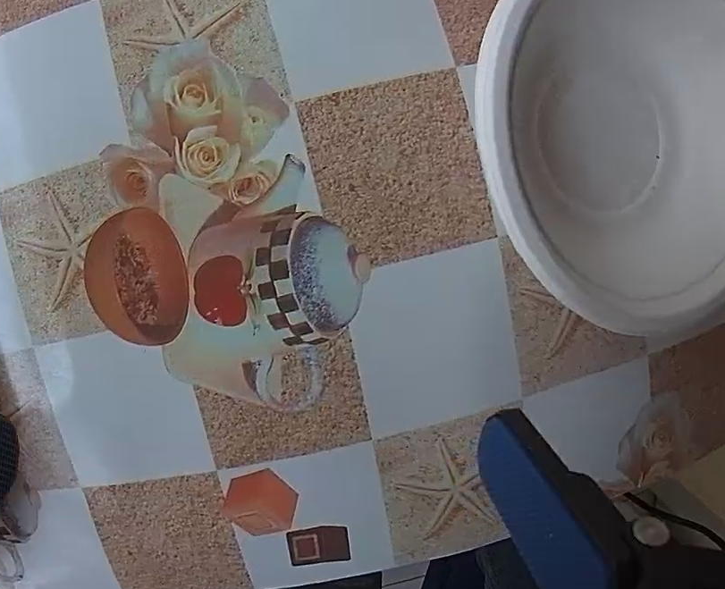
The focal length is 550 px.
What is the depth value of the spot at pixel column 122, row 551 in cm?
about 20.3 cm
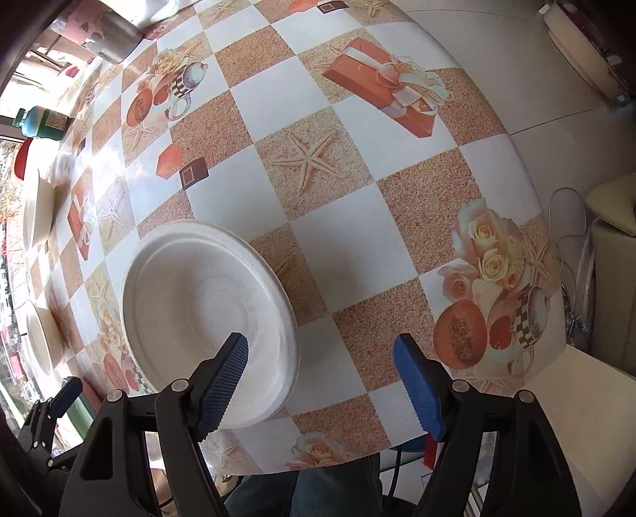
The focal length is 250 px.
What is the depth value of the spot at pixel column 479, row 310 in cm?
about 14.5 cm
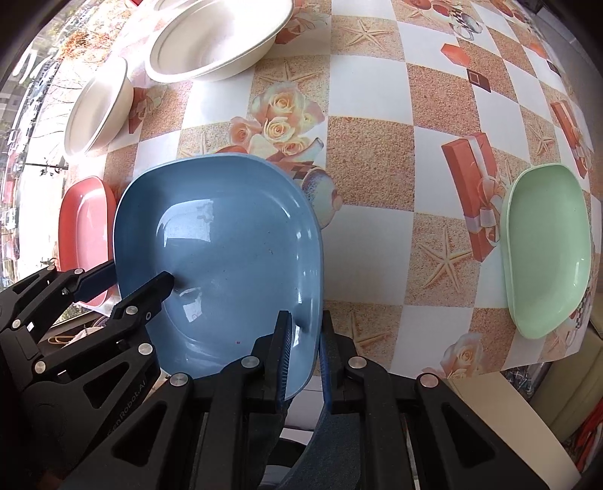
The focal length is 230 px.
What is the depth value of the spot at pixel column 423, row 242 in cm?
about 19.0 cm
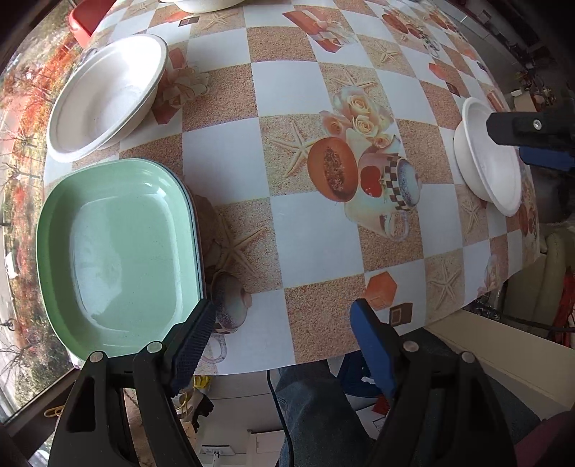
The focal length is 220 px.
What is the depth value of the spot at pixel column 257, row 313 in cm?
about 16.7 cm
